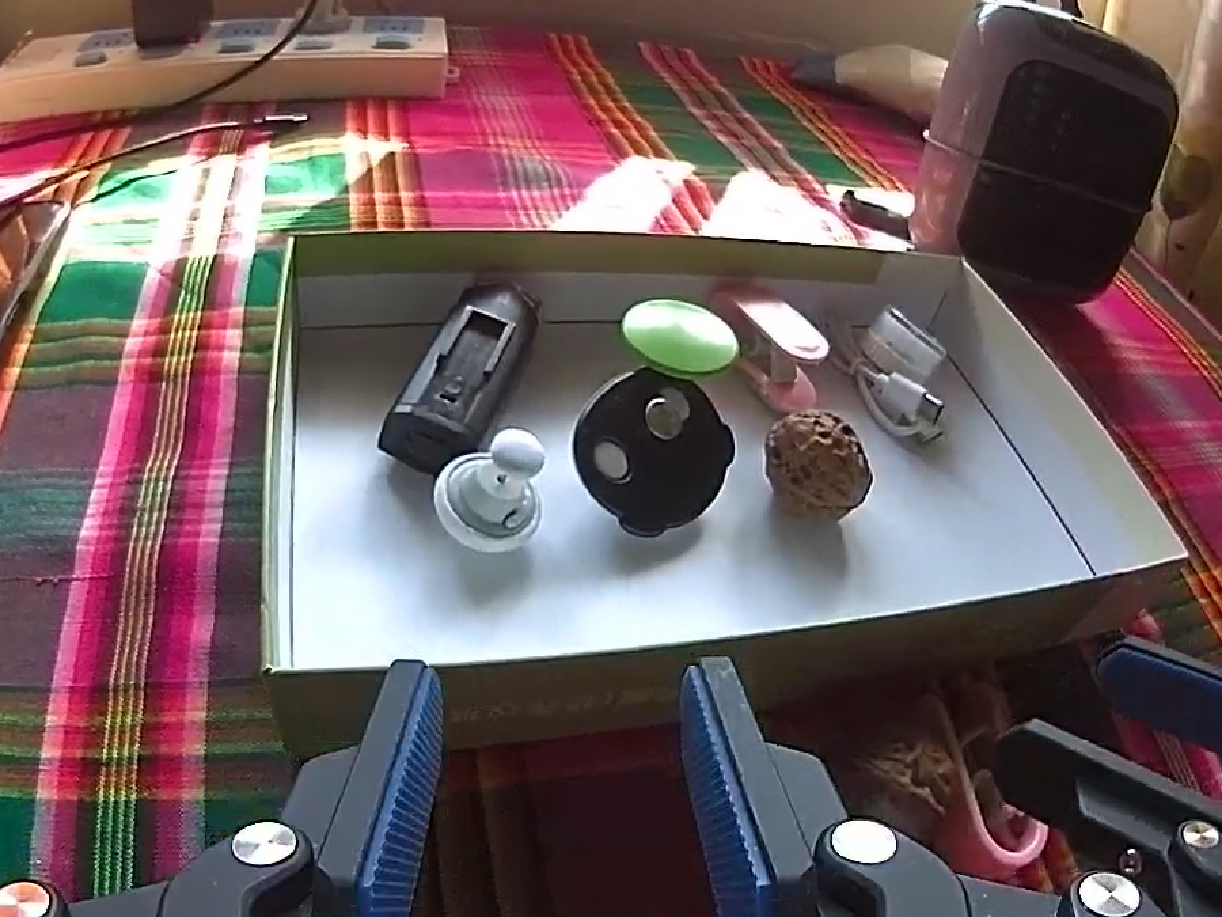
Question: If the goal is to get the power strip farther from the photo's vertical midline, should I tap its right or left side?
Answer: right

Question: Which way do you tap the walnut, left or right in this view, to close the gap between it and the white earbud seen at (x=486, y=492)?
Answer: left

Question: From this camera angle, which side of the green knob should you avoid searching to find the power strip: left or right?
Answer: right

Question: If motion from the white earbud seen at (x=486, y=492)'s position to the green knob's position continued one more equal step, would it end up to the left or right of the green knob?
Answer: right

Question: If the frame were rotated by one half-turn, where would the black charger sit relative to the walnut, left or right?
Answer: right

Question: If they were matching objects, which would take up more pixels in this wrist-camera shot, the power strip or the white earbud seen at (x=486, y=492)?
Answer: the white earbud

